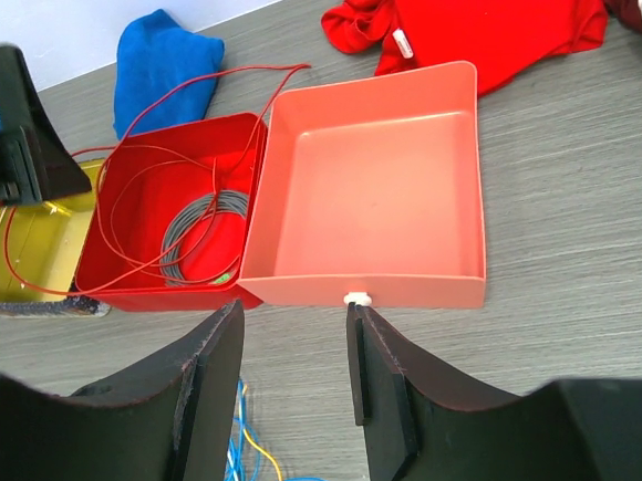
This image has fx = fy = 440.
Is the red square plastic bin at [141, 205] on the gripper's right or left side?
left
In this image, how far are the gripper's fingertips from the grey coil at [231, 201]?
32.3 cm
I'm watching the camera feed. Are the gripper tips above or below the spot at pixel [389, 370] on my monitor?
above
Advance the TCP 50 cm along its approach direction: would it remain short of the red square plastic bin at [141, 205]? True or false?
false
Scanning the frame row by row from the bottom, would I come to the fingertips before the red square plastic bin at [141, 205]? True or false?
true
